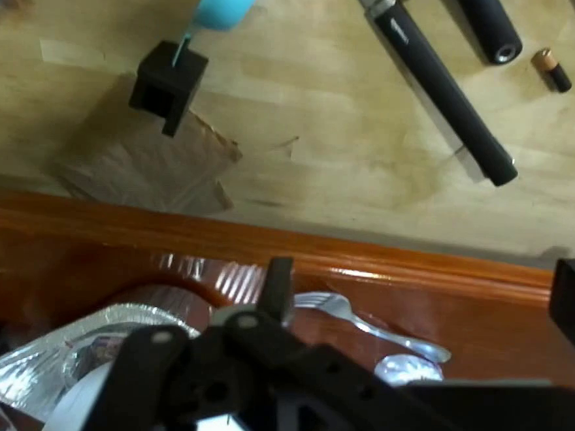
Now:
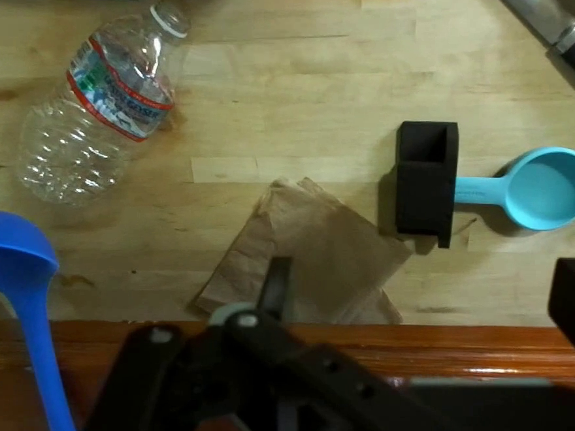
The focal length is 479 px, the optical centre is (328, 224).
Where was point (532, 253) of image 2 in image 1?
[341, 171]
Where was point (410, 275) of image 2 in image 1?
[241, 173]
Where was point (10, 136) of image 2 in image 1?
out of view
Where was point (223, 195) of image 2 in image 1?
[73, 78]
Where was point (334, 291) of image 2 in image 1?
[176, 176]
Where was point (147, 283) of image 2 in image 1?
[2, 142]
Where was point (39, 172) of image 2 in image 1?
out of view
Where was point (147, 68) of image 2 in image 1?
out of view
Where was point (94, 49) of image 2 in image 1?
out of view
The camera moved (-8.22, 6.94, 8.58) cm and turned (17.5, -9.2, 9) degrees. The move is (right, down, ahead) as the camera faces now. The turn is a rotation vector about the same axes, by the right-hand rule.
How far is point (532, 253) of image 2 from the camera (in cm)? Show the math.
Same point in image 1: (341, 171)
Lens distortion: small
With the camera's turn undone = (341, 171) rotated by (-17.5, 9.2, -9) degrees = (423, 311)
Disparity in x = 423 − 532 = -109 px
Pixels from centre = 423 − 328 = 95 px
Depth = (focal length × move right − pixels from centre × move ahead) / disparity = (479 × (-8.22) − 95 × 8.58) / (-109) = (-3937.38 − 815.1) / (-109) = -4752.48 / (-109) = 43.6 cm
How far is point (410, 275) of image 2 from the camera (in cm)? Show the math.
Same point in image 1: (241, 173)
Lens distortion: small
With the camera's turn undone = (241, 173) rotated by (-17.5, 9.2, -9) degrees = (323, 328)
Disparity in x = 323 − 410 = -87 px
Pixels from centre = 323 − 328 = -5 px
Depth = (focal length × move right − pixels from centre × move ahead) / disparity = (479 × (-8.22) − (-5) × 8.58) / (-87) = (-3937.38 − (-42.9)) / (-87) = -3894.48 / (-87) = 44.8 cm
